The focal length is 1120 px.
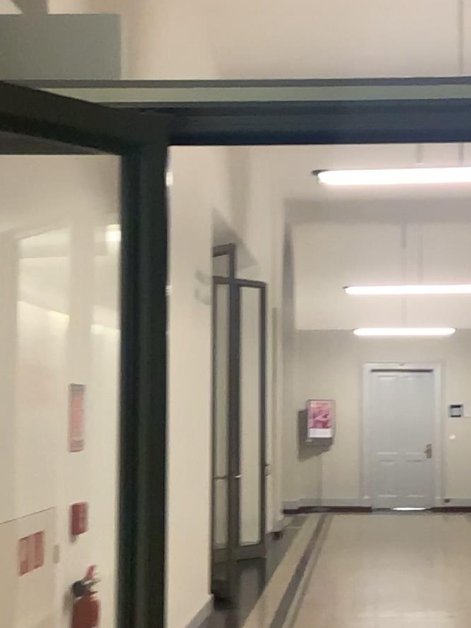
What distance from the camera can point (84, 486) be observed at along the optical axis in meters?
1.93

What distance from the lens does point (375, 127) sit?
1990mm

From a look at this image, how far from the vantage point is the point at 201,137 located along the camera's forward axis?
1.95 m

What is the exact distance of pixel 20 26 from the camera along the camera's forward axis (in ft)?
7.02

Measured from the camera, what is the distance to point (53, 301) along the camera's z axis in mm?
1831

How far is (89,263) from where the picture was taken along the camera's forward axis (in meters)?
1.89

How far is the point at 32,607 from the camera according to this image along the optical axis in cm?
176
